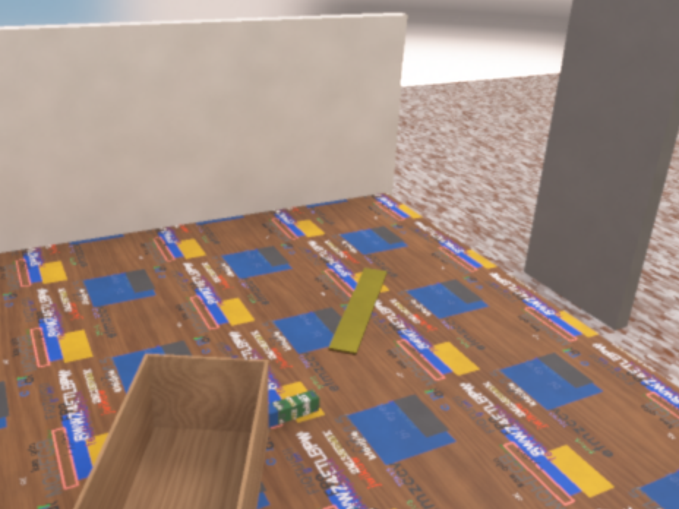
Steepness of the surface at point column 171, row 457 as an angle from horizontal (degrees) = 0
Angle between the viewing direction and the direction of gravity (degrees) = 64
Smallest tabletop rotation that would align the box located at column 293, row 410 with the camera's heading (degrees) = 57
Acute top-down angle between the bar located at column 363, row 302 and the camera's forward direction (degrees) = 12
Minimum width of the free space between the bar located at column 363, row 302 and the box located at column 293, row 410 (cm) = 8.6
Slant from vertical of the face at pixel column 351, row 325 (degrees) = 90
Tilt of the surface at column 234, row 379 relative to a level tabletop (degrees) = 90
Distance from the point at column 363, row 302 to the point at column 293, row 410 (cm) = 21.6
